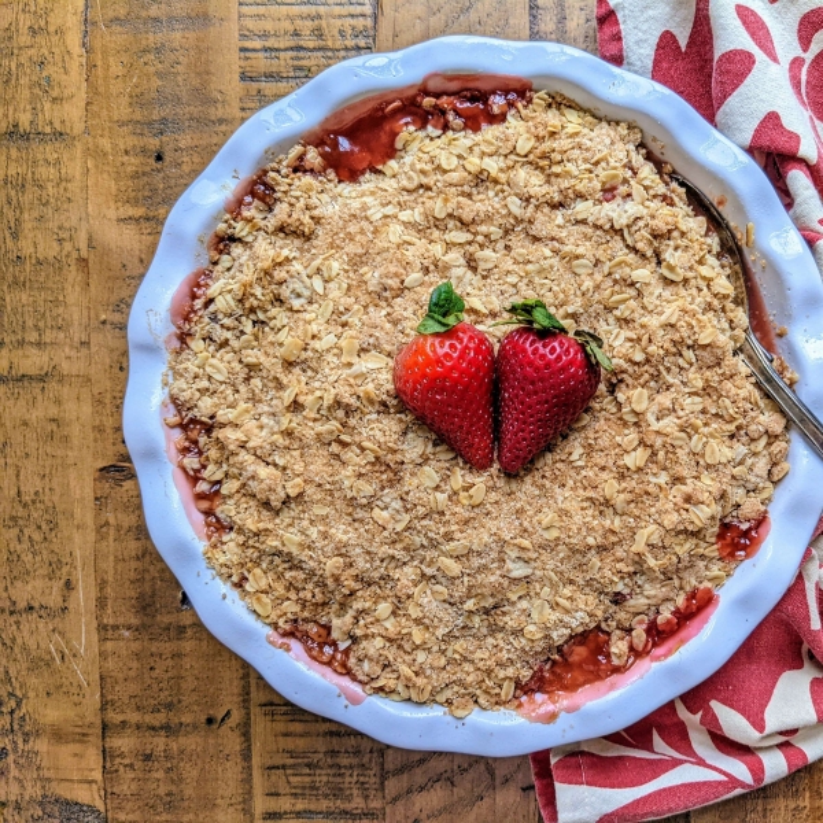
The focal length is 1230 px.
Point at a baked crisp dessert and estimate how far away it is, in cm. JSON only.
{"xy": [405, 493], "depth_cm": 47.5}
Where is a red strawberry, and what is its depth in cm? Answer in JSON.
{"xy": [450, 379], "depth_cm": 45.1}
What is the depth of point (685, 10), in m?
0.507
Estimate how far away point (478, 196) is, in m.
0.478
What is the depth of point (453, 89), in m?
0.486
